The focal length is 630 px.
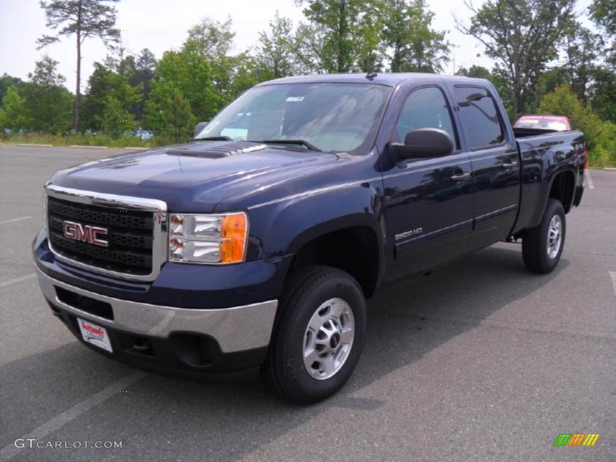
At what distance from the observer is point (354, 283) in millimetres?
3707

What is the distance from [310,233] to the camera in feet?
11.1

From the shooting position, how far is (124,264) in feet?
10.7

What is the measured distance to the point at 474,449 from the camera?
10.2 feet

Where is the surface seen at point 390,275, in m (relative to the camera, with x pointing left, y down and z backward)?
(-0.54, 0.29, -4.15)

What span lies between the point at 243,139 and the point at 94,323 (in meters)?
1.81

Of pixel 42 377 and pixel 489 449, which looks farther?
pixel 42 377

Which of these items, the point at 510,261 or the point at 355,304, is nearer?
the point at 355,304

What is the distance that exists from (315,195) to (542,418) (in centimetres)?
173

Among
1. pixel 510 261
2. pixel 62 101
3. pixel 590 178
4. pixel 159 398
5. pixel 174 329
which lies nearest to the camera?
pixel 174 329

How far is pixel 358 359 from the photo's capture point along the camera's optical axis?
12.5 ft

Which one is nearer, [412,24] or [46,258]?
[46,258]

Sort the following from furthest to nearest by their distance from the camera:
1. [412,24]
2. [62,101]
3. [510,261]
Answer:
[62,101], [412,24], [510,261]

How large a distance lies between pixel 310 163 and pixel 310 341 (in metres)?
1.02

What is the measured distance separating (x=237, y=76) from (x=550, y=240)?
5449 cm

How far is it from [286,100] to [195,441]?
2.56m

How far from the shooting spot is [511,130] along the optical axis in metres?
5.78

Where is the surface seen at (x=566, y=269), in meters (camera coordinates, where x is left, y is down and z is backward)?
(-2.77, 0.42, -6.76)

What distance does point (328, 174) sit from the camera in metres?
3.61

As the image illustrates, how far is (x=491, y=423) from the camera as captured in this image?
11.0ft

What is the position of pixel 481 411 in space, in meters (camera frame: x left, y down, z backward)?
(-0.96, 1.00, -3.50)

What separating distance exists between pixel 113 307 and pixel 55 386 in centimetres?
96

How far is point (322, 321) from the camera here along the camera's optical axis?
140 inches
